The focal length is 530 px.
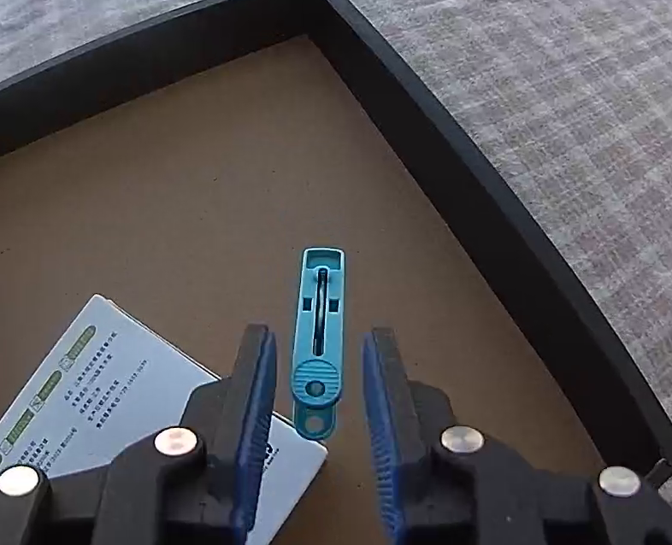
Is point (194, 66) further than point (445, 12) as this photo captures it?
No

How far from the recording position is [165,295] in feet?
0.827

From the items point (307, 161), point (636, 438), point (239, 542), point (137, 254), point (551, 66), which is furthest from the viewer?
point (551, 66)

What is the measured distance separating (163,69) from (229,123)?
59 millimetres

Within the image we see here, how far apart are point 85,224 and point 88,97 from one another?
8.4 cm

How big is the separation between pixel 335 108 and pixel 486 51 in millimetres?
123

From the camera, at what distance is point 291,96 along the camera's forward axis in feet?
1.011

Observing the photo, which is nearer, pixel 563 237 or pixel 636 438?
pixel 636 438

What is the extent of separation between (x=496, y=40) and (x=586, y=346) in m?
0.238

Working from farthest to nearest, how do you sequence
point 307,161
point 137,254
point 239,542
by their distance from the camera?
point 307,161, point 137,254, point 239,542

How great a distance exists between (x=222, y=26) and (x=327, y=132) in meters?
0.097

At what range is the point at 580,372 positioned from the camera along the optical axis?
0.219 metres

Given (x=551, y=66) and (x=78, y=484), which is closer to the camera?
(x=78, y=484)

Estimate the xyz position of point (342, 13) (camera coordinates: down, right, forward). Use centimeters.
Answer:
(-14.9, 0.5, 27.9)

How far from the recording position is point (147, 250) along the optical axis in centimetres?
26.2

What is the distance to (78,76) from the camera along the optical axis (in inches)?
10.71

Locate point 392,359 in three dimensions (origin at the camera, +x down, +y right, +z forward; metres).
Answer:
(0.018, 0.011, 0.107)

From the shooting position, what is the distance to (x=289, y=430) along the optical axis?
0.193 m

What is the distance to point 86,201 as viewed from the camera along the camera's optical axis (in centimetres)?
27.2

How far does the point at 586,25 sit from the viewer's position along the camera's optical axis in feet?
1.172

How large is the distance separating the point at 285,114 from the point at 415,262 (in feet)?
0.389

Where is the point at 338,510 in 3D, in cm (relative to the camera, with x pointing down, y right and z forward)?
(10.4, 0.2, 21.4)

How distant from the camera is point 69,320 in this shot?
24.3cm
